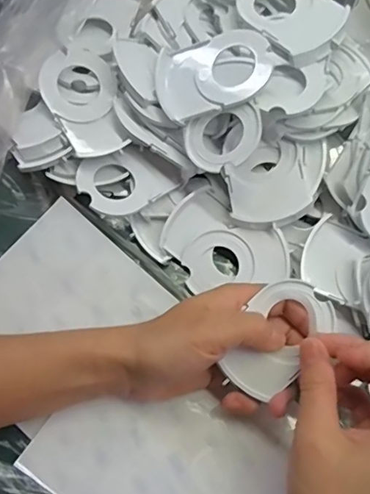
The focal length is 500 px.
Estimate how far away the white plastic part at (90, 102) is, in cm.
35.6
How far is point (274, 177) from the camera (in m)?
0.35
